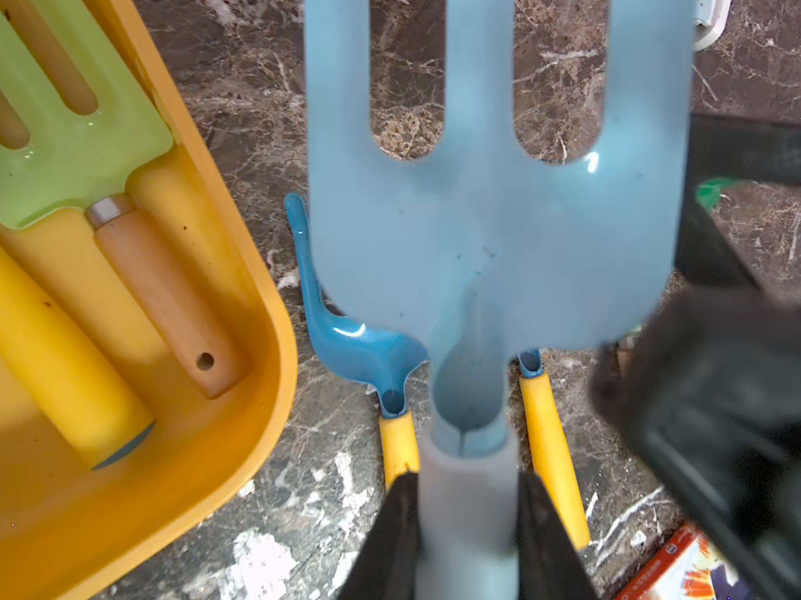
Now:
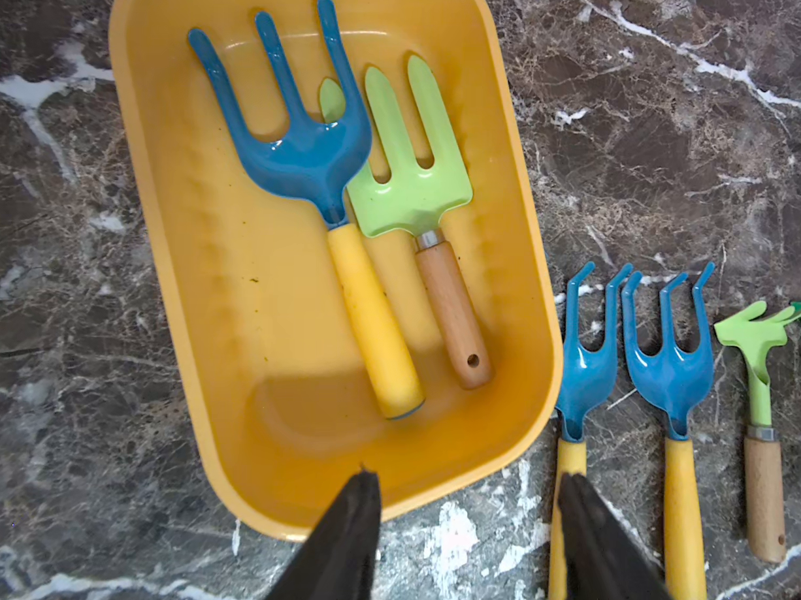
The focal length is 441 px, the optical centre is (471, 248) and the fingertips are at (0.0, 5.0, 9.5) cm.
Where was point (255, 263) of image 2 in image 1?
out of view
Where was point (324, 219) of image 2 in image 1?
out of view
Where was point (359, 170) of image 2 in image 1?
out of view
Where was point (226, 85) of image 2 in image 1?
out of view
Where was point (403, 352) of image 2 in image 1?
[100, 374]
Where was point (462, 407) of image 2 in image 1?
[218, 418]
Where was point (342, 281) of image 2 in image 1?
out of view
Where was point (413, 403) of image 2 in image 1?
[123, 436]
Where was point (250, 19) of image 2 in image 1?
out of view
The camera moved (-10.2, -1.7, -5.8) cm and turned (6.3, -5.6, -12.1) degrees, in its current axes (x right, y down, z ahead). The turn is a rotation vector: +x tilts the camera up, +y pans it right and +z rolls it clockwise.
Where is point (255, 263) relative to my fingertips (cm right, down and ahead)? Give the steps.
In image 1: out of view, so can't triangulate
Depth ≈ 23.6 cm
Right of the camera = (x - centre x) × depth / focal length = (255 - 471) × 23.6 / 441 = -11.6 cm
Down from the camera = (y - centre y) × depth / focal length = (263 - 248) × 23.6 / 441 = 0.8 cm
Offset = (right, down, depth) - fingertips = (-11.6, 0.8, 23.6) - (0.0, 5.0, 9.5) = (-11.6, -4.2, 14.1) cm
Would closing now pinch that exact spot? no
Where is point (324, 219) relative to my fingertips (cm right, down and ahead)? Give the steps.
In image 1: out of view, so can't triangulate
Depth ≈ 23.8 cm
Right of the camera = (x - centre x) × depth / focal length = (324 - 471) × 23.8 / 441 = -7.9 cm
Down from the camera = (y - centre y) × depth / focal length = (219 - 248) × 23.8 / 441 = -1.6 cm
Offset = (right, down, depth) - fingertips = (-7.9, -1.6, 23.8) - (0.0, 5.0, 9.5) = (-7.9, -6.6, 14.3) cm
Would closing now pinch that exact spot? no
